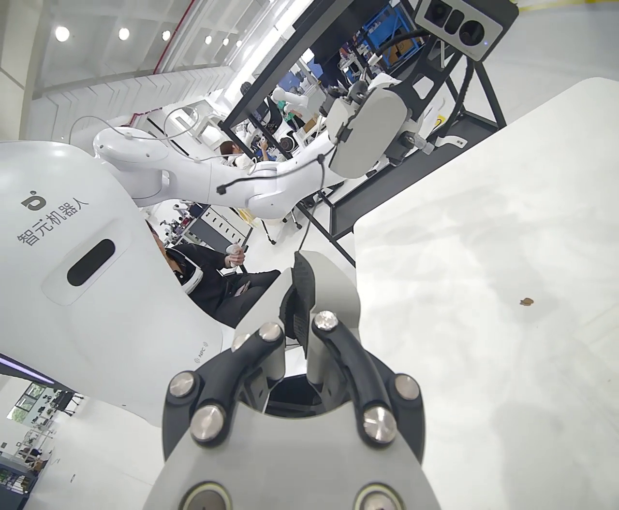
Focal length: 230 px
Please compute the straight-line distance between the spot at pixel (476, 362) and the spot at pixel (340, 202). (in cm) Straight line: 110.9 cm.
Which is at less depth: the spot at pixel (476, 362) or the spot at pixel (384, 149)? It's the spot at pixel (384, 149).
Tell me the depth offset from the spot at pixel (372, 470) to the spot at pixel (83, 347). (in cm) The spot at pixel (83, 347) sits 22.1 cm further back.
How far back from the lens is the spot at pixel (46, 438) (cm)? That's 261.9 cm.
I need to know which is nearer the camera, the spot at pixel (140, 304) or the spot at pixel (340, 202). The spot at pixel (140, 304), I think.
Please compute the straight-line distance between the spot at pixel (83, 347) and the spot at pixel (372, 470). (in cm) Roughly 35.2 cm.
